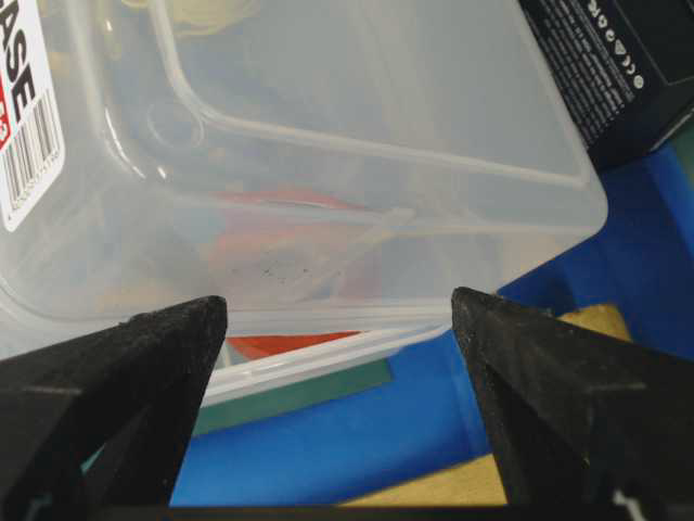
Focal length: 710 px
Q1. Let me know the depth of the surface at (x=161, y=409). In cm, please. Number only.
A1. 12.7

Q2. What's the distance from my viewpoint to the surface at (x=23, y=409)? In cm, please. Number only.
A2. 8.3

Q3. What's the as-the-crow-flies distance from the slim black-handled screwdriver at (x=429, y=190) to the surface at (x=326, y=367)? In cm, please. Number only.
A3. Slim black-handled screwdriver not visible.

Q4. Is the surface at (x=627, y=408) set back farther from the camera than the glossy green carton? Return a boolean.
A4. Not in frame.

